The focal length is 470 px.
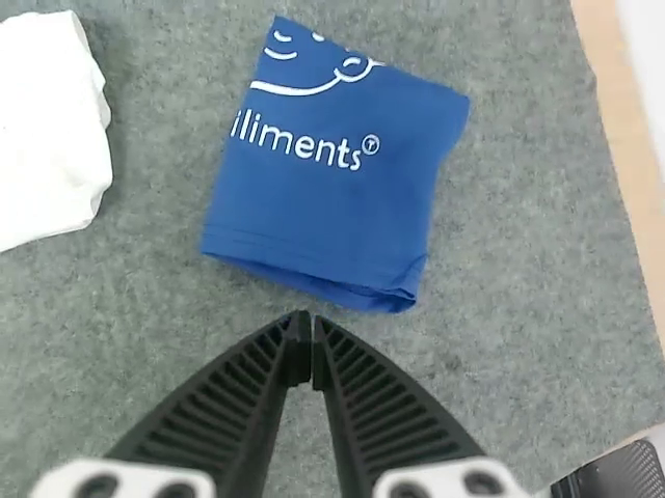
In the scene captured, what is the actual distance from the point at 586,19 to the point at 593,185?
0.145 m

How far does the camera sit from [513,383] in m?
0.331

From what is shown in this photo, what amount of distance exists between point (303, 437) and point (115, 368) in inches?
4.58

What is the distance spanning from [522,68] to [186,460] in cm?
37.6

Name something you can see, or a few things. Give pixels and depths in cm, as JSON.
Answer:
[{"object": "folded blue shirt", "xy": [333, 198], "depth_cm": 28.2}, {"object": "table", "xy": [622, 156], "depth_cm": 38.9}]

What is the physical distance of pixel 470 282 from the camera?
33.2cm

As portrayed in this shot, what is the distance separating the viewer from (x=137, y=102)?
285mm

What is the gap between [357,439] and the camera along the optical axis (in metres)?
0.088

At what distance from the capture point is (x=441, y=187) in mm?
335

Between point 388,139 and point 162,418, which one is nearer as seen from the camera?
point 162,418

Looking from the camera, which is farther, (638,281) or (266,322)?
(638,281)

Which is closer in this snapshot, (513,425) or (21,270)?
(21,270)

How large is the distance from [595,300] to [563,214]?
7.1cm

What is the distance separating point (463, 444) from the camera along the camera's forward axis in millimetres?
85

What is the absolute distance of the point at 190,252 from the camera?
0.285 m

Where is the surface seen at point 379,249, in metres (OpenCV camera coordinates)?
(0.023, 0.000, 0.285)

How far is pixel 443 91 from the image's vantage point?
12.22 inches

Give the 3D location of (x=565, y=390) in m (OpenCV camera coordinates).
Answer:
(0.163, 0.103, 0.344)
